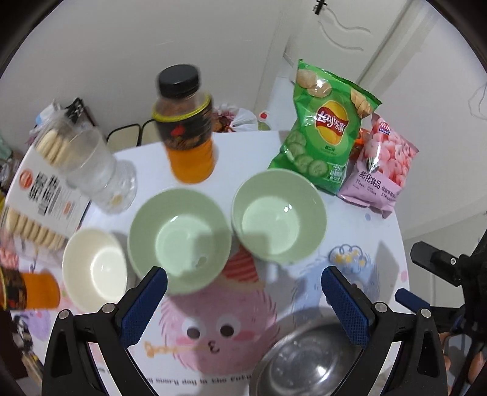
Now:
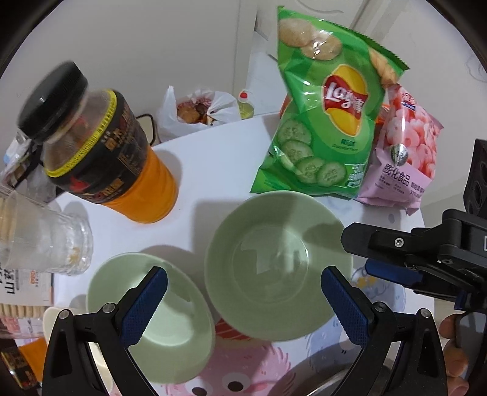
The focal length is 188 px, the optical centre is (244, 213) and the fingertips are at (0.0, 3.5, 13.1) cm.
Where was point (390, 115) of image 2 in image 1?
[369, 137]
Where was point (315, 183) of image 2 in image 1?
[307, 173]
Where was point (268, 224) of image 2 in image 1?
[273, 195]
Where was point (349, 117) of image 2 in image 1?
[331, 132]
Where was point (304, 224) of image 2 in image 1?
[298, 198]
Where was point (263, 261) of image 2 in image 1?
[265, 222]
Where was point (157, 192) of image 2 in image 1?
[206, 159]
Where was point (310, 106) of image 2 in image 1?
[307, 123]
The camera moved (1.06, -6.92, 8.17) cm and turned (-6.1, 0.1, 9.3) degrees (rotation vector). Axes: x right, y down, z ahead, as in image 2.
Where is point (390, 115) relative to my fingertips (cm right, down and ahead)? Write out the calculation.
Match in image 1: (369, 137)
Lens distortion: too large to triangulate
Estimated depth ≈ 15.2 cm
Right of the camera ≈ 17.8 cm
Down from the camera ≈ -11.9 cm
Offset = (right, down, depth) − fingertips = (17.8, -11.9, 15.2) − (0.0, 3.5, 13.1) = (17.8, -15.4, 2.1) cm
Would closing now pinch that exact spot? no
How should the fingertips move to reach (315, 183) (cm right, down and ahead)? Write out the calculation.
Match in image 1: (307, 173)
Lens distortion: too large to triangulate
Estimated depth ≈ 16.3 cm
Right of the camera ≈ 6.5 cm
Down from the camera ≈ -2.8 cm
Offset = (right, down, depth) − fingertips = (6.5, -2.8, 16.3) − (0.0, 3.5, 13.1) = (6.5, -6.3, 3.2) cm
Would closing now pinch that exact spot? no
